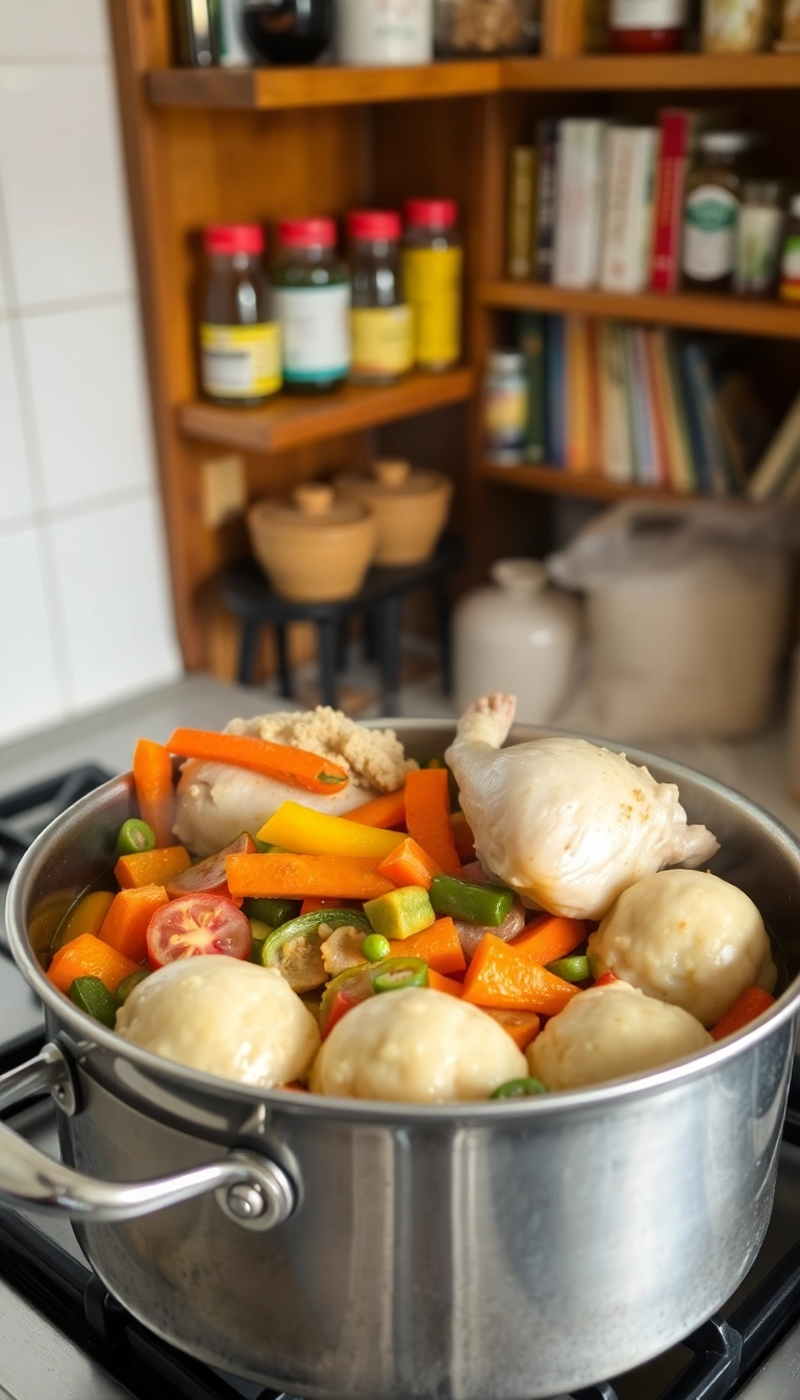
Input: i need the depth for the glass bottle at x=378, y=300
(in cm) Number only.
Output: 134.7
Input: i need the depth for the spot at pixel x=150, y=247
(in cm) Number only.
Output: 126.4
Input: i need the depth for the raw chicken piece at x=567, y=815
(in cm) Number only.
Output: 75.6
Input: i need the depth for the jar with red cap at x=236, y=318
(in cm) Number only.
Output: 127.8
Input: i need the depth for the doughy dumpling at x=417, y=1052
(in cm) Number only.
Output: 68.7
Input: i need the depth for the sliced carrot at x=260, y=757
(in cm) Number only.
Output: 83.3
